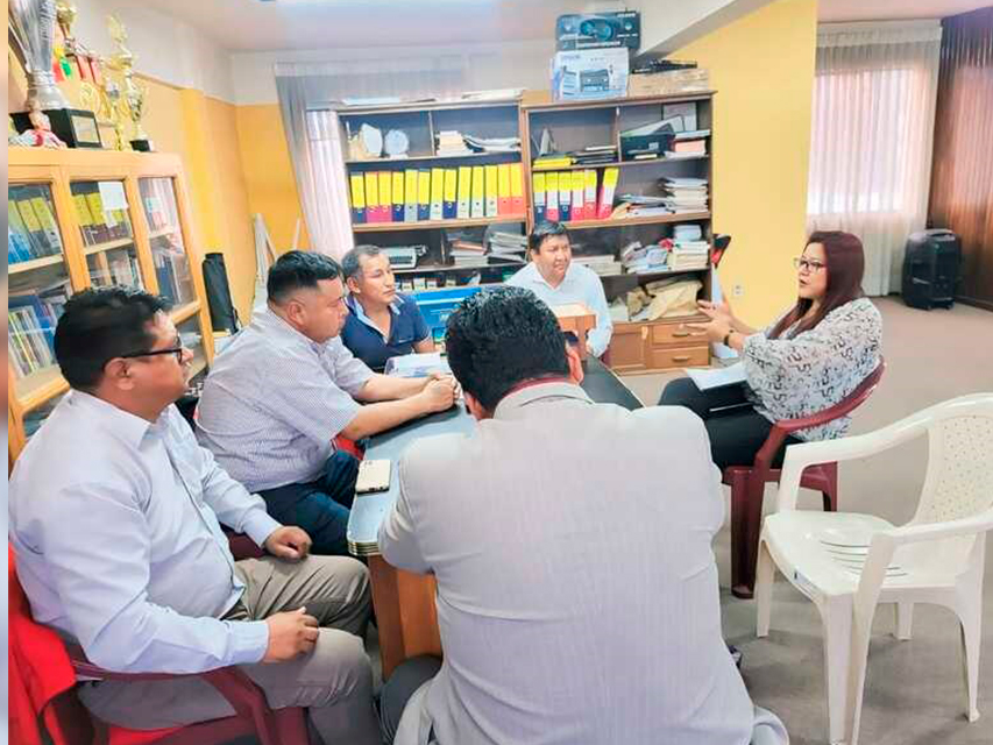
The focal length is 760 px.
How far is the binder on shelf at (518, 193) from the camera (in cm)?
437.5
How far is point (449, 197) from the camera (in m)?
4.40
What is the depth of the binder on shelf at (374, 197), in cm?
435.5
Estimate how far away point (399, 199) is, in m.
4.39
